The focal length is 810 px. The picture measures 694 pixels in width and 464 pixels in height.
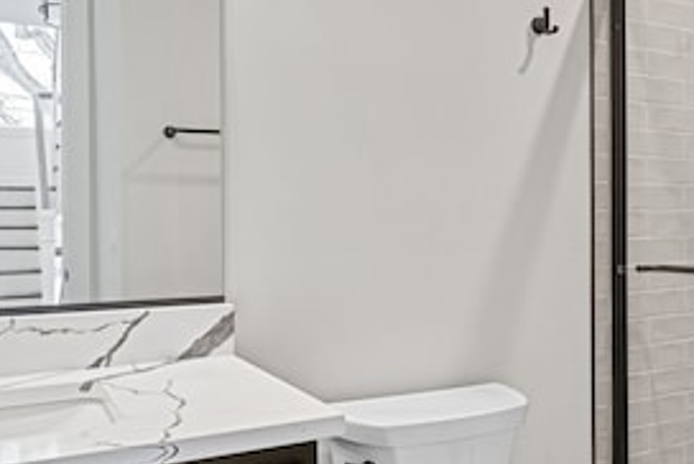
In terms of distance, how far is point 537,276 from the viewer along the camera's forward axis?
6.35 feet

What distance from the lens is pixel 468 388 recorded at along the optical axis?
1769 millimetres

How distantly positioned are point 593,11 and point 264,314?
114 centimetres

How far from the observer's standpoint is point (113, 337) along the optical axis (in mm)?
1469

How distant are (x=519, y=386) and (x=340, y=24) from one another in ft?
3.07

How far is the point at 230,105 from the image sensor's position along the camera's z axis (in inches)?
62.3

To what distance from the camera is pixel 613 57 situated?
6.64ft

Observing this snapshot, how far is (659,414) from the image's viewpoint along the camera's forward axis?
2087 mm

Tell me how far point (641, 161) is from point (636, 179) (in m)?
0.05

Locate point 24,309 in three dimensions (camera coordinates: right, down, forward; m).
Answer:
(-0.53, 0.13, 1.43)

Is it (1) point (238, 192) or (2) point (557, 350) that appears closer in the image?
(1) point (238, 192)

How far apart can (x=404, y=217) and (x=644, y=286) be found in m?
0.73

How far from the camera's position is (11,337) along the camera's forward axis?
1408 millimetres

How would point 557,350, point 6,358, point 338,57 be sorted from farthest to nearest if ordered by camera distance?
point 557,350
point 338,57
point 6,358

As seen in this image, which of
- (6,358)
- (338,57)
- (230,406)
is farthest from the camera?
(338,57)

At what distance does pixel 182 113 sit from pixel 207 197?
6.4 inches

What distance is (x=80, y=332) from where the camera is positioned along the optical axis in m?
1.45

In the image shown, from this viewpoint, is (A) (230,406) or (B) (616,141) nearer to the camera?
(A) (230,406)

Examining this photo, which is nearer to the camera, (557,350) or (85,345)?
(85,345)

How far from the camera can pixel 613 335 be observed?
2.04 m

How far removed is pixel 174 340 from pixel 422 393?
539mm

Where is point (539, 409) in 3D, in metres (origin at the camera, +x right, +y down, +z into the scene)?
(0.48, 0.43, 1.96)

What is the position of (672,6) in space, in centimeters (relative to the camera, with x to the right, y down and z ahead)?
(84, -58, 199)
